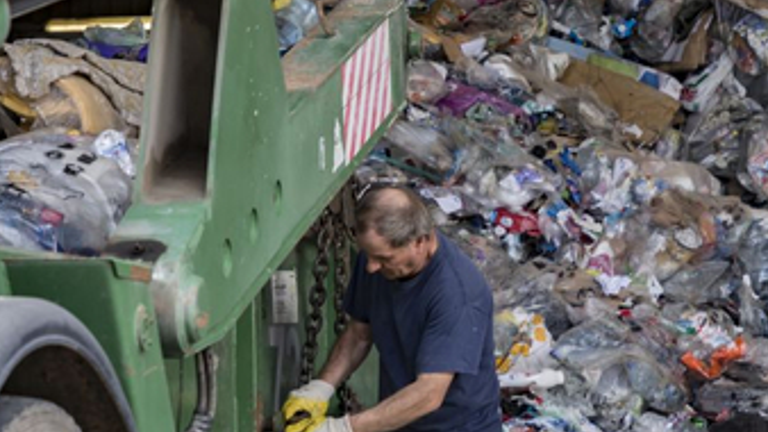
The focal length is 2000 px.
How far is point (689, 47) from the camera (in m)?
9.711
